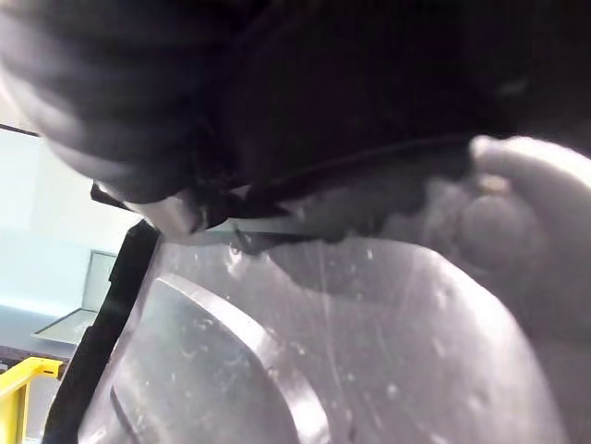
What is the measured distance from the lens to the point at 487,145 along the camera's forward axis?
2.71 inches

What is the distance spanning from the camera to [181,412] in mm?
107

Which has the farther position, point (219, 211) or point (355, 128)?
point (219, 211)

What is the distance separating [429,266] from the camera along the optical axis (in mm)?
71

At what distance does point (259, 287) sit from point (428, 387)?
0.059m

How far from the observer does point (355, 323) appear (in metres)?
0.079

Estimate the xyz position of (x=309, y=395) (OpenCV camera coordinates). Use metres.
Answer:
(0.008, 0.044, 0.081)

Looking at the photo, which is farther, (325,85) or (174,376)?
(174,376)

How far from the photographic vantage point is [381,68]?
70mm

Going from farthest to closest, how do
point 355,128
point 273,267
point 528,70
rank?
point 273,267
point 355,128
point 528,70

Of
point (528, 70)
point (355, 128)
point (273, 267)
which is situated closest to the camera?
point (528, 70)

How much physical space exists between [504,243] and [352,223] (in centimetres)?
3.6

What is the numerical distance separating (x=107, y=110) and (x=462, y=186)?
0.275 ft

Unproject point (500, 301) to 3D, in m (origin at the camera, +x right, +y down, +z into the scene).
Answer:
(0.046, 0.013, 0.061)

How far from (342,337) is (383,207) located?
0.123 feet

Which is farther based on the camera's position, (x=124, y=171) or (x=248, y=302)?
(x=248, y=302)

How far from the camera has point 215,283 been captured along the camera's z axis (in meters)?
0.120

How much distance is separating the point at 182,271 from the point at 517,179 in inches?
4.93

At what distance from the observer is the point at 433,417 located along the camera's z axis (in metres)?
0.062

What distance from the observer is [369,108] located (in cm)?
7.6

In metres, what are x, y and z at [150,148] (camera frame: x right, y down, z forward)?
(-0.035, -0.024, 0.079)

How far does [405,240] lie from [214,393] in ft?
0.263

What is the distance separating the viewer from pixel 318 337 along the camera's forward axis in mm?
85
